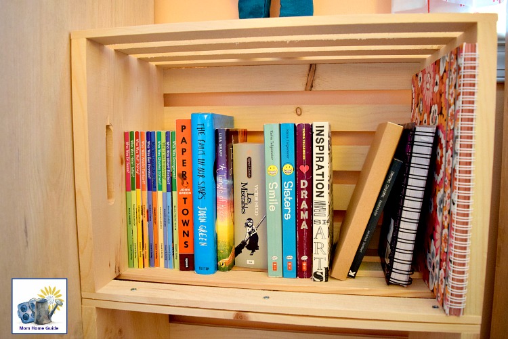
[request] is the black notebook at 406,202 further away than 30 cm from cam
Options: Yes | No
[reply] Yes
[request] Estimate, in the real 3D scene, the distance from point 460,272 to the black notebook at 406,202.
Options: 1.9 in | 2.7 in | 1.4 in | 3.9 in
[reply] 3.9 in
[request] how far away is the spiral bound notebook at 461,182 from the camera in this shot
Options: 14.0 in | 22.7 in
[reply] 22.7 in
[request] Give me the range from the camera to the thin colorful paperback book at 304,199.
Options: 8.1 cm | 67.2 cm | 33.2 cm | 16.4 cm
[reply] 67.2 cm
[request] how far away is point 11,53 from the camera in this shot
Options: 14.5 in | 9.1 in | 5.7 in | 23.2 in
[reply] 23.2 in
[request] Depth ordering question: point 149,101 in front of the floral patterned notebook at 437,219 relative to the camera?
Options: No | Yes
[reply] No
